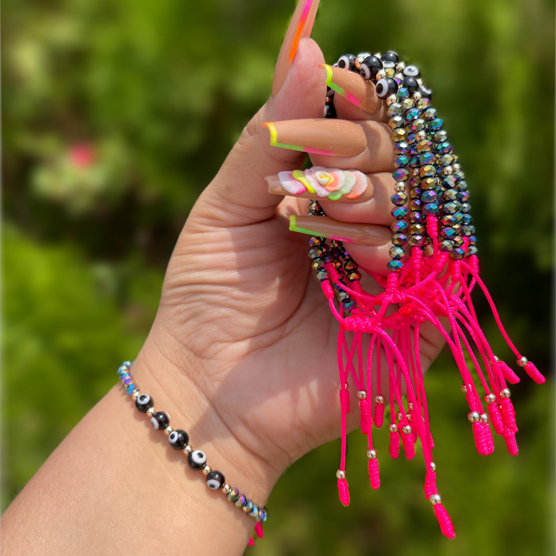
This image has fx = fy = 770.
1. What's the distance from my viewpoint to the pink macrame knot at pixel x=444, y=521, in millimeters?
221
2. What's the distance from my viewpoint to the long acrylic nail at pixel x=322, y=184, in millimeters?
218
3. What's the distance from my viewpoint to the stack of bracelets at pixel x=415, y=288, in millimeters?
230
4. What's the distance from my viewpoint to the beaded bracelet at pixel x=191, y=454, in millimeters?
252
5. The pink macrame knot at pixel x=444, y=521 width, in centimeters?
0.4
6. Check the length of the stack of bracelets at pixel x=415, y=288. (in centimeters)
14.7
